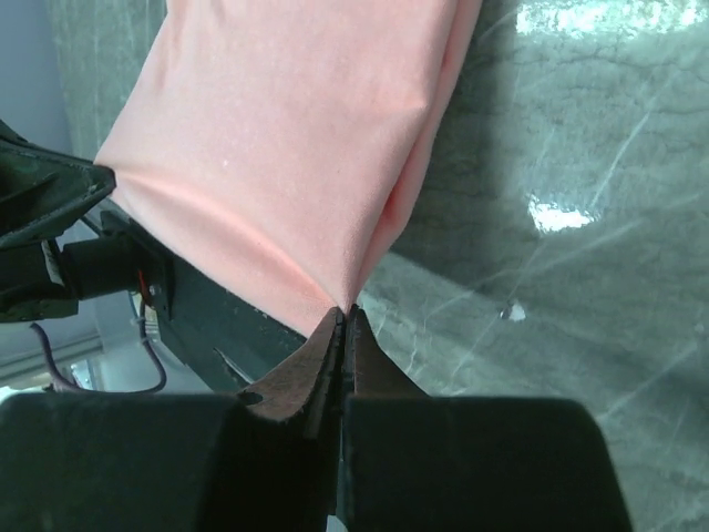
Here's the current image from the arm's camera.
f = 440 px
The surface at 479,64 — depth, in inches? Estimated at 6.2 in.
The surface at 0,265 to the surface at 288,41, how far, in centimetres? ~34.7 cm
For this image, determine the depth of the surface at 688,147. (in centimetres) About 11.9 cm from the camera.
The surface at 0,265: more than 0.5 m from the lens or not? No
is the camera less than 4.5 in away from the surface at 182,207 No
